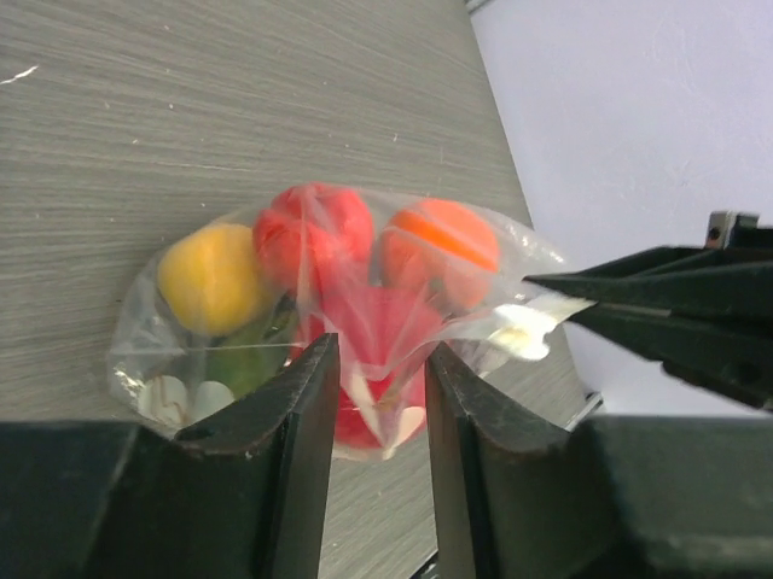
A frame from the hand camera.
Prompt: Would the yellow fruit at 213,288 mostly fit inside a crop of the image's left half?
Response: yes

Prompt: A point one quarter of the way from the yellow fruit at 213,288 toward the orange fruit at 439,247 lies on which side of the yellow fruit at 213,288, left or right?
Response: right

